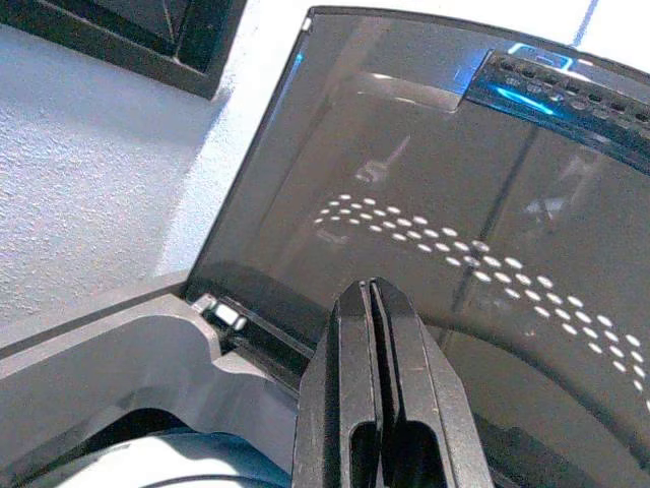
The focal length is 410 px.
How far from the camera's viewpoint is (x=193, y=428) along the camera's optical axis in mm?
350

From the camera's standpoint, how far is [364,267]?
1.079ft

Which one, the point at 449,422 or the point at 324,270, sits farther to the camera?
the point at 324,270

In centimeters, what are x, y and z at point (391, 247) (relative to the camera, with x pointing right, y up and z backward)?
(5.2, -0.7, -32.1)

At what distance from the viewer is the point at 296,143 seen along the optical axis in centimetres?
34.8

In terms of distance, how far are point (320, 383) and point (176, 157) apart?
0.51m

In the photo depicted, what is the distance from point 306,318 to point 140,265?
1.075 ft

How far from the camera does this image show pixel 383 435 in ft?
0.24

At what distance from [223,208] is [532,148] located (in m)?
0.26

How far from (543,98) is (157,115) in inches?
15.28

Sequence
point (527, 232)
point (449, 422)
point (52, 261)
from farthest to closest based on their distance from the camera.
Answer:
point (52, 261) → point (527, 232) → point (449, 422)

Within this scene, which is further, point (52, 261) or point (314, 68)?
point (52, 261)

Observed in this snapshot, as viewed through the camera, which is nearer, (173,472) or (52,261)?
(173,472)

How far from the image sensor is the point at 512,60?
0.30 metres

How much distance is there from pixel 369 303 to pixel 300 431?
0.03 meters

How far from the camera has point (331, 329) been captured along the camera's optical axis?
0.289 ft

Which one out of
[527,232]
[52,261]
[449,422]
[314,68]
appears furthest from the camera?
[52,261]

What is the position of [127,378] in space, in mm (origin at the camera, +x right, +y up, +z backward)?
(-145, -103, -298)

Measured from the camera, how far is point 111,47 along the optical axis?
37.4cm

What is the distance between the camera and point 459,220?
304 millimetres

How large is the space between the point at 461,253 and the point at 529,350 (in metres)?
0.08

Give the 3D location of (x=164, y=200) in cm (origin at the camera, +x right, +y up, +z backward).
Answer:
(-21.5, 5.0, -54.7)

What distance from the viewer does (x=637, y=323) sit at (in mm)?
269
